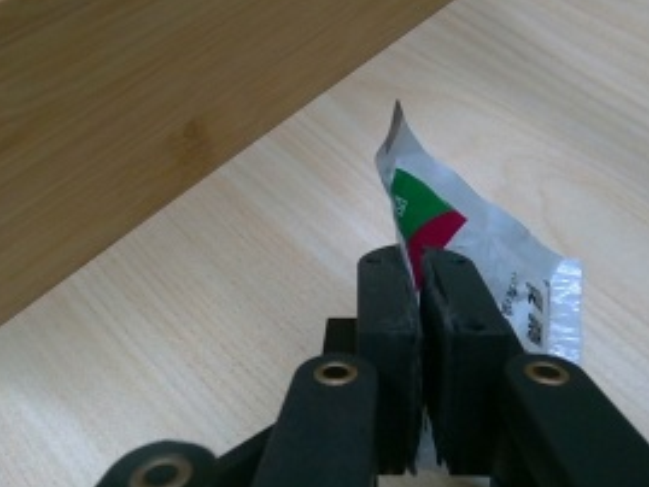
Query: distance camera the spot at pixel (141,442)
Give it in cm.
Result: The spot at pixel (141,442) is at a depth of 13.0 centimetres.
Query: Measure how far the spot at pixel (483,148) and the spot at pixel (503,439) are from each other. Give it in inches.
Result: Measured point to point, the spot at pixel (483,148) and the spot at pixel (503,439) are 4.6 inches apart.
